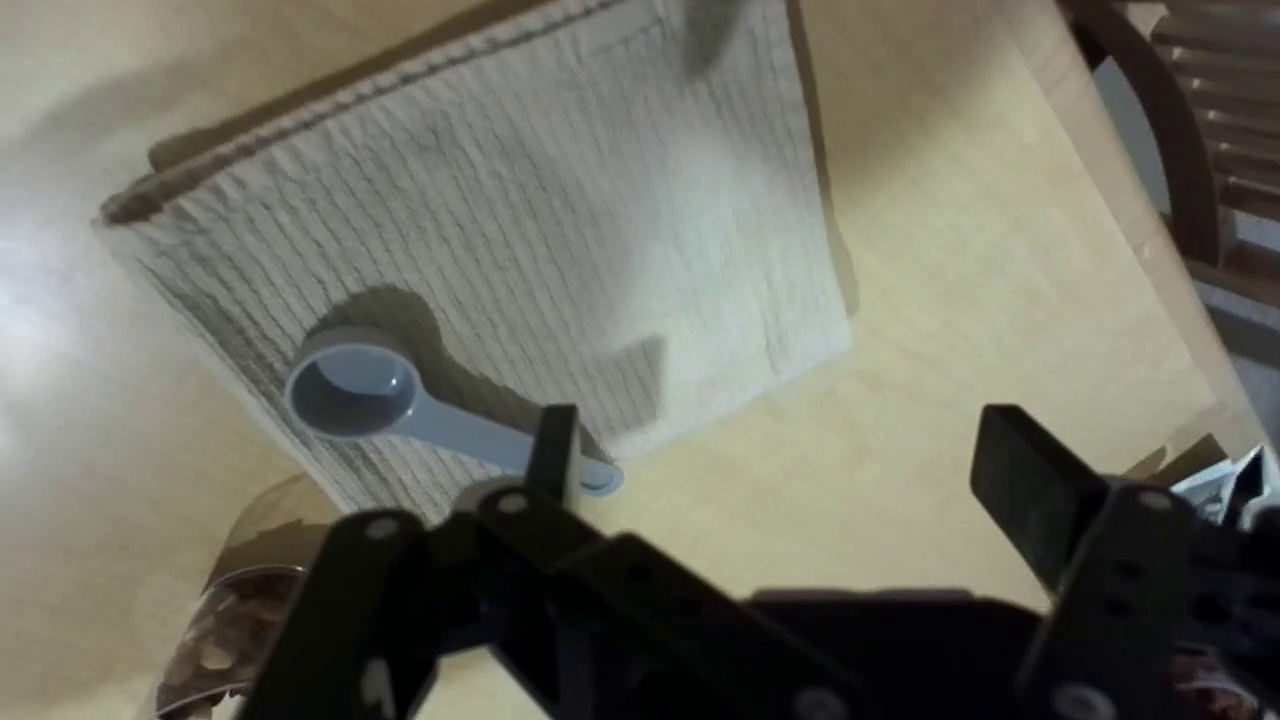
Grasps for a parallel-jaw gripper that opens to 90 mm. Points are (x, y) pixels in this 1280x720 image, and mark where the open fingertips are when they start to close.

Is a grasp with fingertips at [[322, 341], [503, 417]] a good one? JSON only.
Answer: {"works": false, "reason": "too_narrow"}

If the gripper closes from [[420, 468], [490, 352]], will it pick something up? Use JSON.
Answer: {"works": true}

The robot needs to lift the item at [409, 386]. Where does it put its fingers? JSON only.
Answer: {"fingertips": [[354, 466], [446, 282]]}

